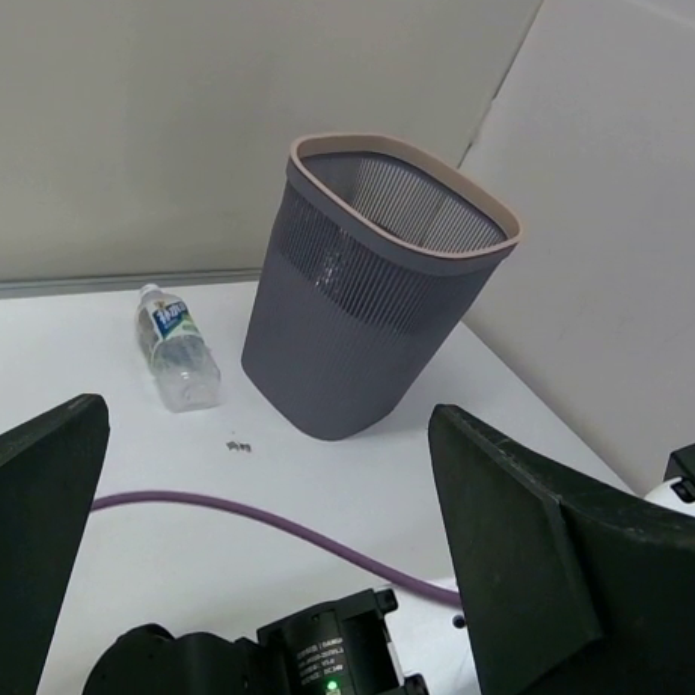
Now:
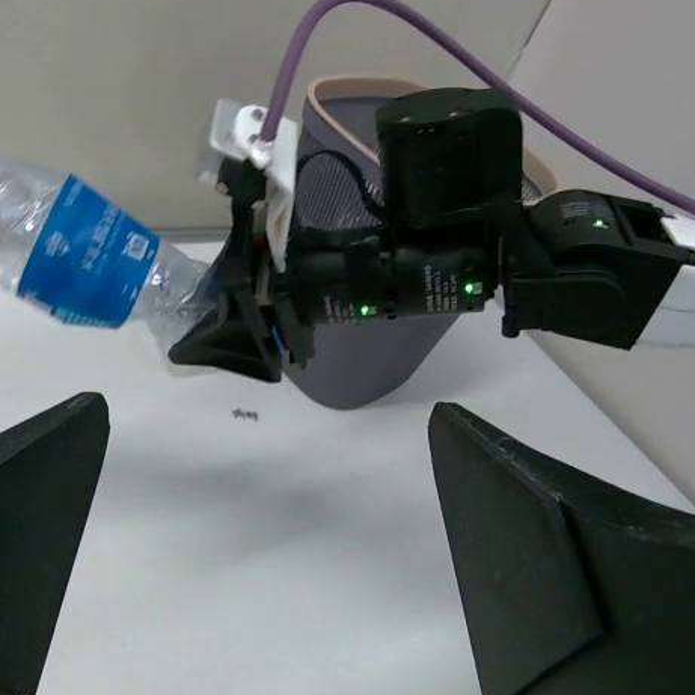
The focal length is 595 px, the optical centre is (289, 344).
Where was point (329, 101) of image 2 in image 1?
[309, 157]
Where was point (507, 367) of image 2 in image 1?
[484, 396]
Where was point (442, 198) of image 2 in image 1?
moved
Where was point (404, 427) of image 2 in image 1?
[389, 455]
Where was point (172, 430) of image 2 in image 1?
[170, 461]
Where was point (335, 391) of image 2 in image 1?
[323, 422]
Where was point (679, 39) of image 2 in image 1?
[629, 93]
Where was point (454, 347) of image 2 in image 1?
[437, 378]
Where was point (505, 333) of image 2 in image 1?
moved
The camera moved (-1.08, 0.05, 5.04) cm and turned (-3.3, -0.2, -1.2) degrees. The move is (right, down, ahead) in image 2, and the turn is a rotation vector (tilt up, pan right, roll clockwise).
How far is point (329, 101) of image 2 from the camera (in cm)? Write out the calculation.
Match in image 1: (309, 157)
Lens distortion: small
Corrected for the turn = (309, 157) rotated by (3.3, 0.2, 1.2) degrees = (316, 119)
Parallax in y = 119 - 101 = 18 px
Pixels from centre = 119 - 344 = -225 px
Depth = (focal length * move down - pixels from centre * move ahead) / parallax = (595 * 0.05 - (-225) * 5.04) / 18 = (29.75 - (-1134)) / 18 = 1163.75 / 18 = 64.7 cm
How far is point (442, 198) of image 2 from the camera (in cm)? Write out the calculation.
Match in image 1: it moved, so can't triangulate
Depth: about 29.2 cm
